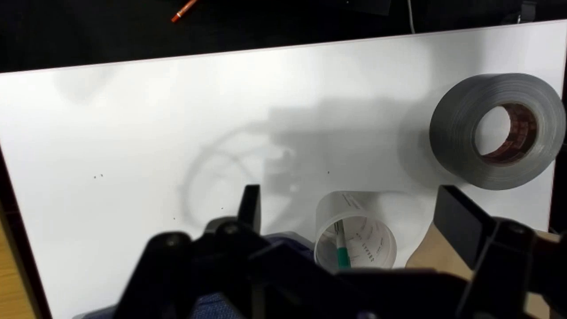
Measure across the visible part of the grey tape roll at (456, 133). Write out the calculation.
Physical span ≈ 14.1 cm
Edges: (495, 74), (500, 189)
Span in pixels = √((500 − 495)² + (189 − 74)²) = 115 px
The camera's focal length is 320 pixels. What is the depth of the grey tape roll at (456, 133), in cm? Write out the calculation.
Distance from the camera = focal length × physical span ÷ span in pixels = 320 × 14.1 ÷ 115 = 39.2 cm
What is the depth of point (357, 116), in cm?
43.7
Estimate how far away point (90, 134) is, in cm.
43.3
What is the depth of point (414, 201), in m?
0.469
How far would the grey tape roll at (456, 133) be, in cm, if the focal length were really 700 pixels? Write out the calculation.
Distance from the camera = focal length × physical span ÷ span in pixels = 700 × 14.1 ÷ 115 = 85.8 cm
